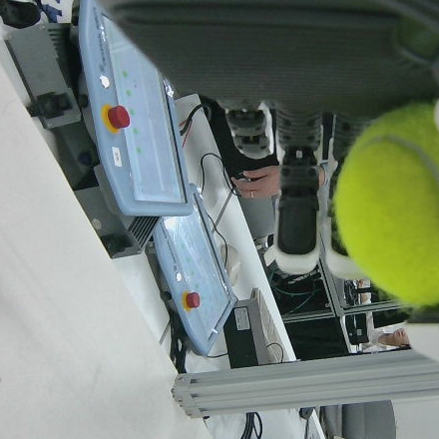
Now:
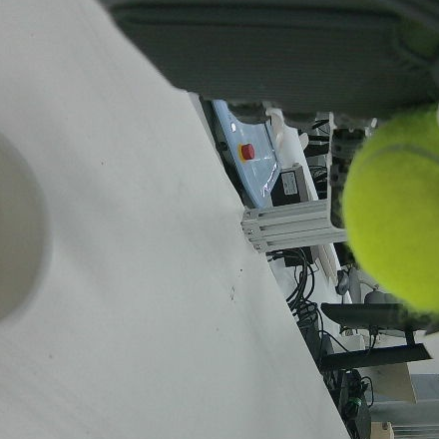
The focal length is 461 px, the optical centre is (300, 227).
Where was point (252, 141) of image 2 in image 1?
[200, 286]
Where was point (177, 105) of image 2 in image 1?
[103, 287]
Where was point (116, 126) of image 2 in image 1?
[24, 333]
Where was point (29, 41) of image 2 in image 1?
out of view
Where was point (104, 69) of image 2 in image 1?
[17, 278]
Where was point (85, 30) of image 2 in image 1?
[0, 246]
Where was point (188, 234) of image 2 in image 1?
[101, 425]
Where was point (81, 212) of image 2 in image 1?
out of view
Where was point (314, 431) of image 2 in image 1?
out of view
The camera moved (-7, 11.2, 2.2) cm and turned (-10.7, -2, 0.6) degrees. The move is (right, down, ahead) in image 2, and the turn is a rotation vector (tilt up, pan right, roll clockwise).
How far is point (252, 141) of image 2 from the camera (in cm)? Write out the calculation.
In image 1: (200, 286)
Lens distortion: small
Without the rotation = (200, 286) rotated by (10.7, 2, -0.6) degrees = (218, 200)
Parallax in y = 200 − 141 = 59 px
Pixels from centre = 200 − 227 = -27 px
Depth = (focal length × move down − pixels from centre × move ahead) / parallax = (461 × 11.2 − (-27) × 2.2) / 59 = (5163.2 − (-59.4)) / 59 = 5222.6 / 59 = 88.5 cm
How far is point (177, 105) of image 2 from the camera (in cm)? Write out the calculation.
In image 1: (103, 287)
Lens distortion: small
Without the rotation = (103, 287) rotated by (10.7, 2, -0.6) degrees = (123, 202)
Parallax in y = 202 − 105 = 97 px
Pixels from centre = 202 − 227 = -25 px
Depth = (focal length × move down − pixels from centre × move ahead) / parallax = (461 × 11.2 − (-25) × 2.2) / 97 = (5163.2 − (-55)) / 97 = 5218.2 / 97 = 53.8 cm
